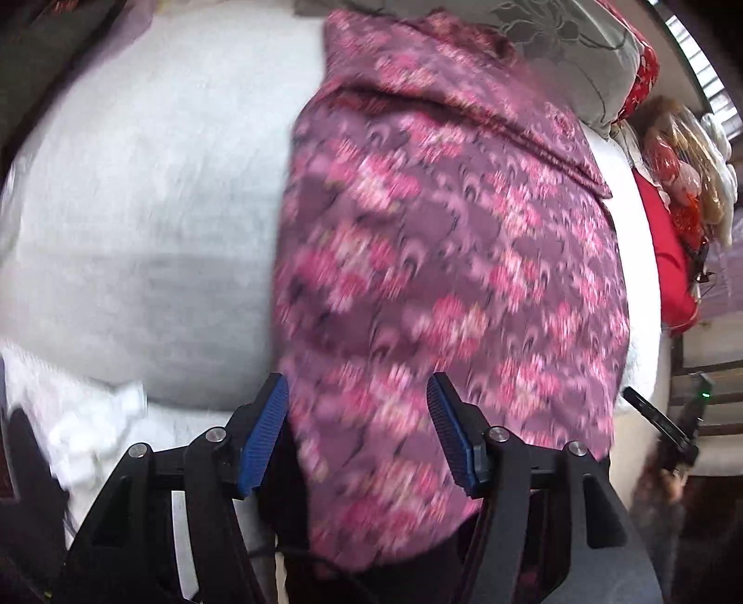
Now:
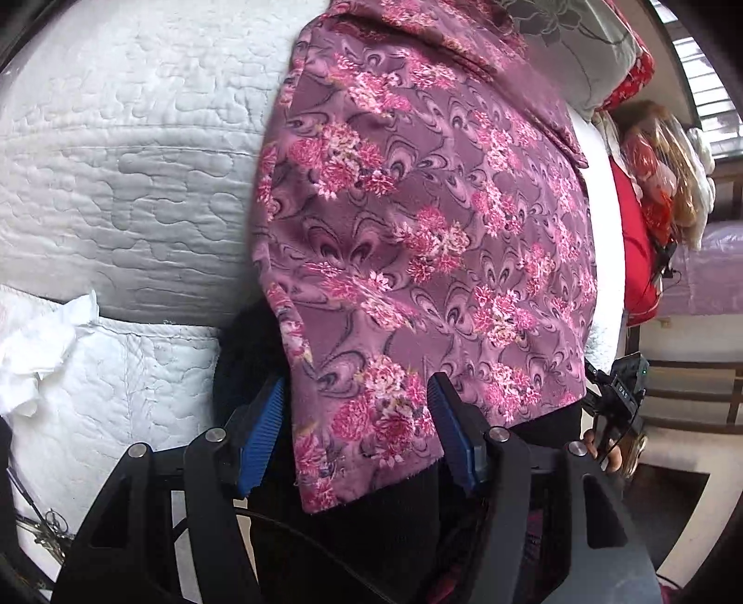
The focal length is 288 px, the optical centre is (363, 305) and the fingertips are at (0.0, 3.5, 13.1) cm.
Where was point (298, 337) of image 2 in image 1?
[315, 454]
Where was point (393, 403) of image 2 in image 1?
[402, 497]
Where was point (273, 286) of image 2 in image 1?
[295, 404]
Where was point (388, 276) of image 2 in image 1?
[410, 367]
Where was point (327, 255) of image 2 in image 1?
[348, 357]
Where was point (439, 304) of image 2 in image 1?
[461, 386]
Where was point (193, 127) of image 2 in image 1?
[208, 244]
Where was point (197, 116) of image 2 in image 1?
[209, 233]
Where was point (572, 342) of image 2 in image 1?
[600, 397]
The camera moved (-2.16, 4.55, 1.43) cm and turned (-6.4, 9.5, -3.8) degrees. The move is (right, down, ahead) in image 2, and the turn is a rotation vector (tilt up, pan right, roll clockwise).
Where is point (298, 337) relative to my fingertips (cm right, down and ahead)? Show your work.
In image 1: (315, 454)
Lens distortion: too large to triangulate
Estimated depth ≈ 12.3 cm
Right of the camera = (x − centre x) × depth / focal length = (298 − 363) × 12.3 / 288 = -2.8 cm
Down from the camera = (y − centre y) × depth / focal length = (337 − 305) × 12.3 / 288 = 1.4 cm
Offset = (right, down, depth) − fingertips = (-2.8, 1.4, 12.3) − (0.0, 3.5, 13.1) = (-2.8, -2.1, -0.8) cm
If I closed now, would that point be between the fingertips? no
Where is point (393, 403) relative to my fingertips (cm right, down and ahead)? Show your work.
In image 1: (402, 497)
Lens distortion: too large to triangulate
Estimated depth ≈ 13.7 cm
Right of the camera ≈ 1.5 cm
Down from the camera ≈ 4.9 cm
Offset = (right, down, depth) − fingertips = (1.5, 4.9, 13.7) − (0.0, 3.5, 13.1) = (1.5, 1.4, 0.6) cm
If I closed now, would that point be between the fingertips? maybe
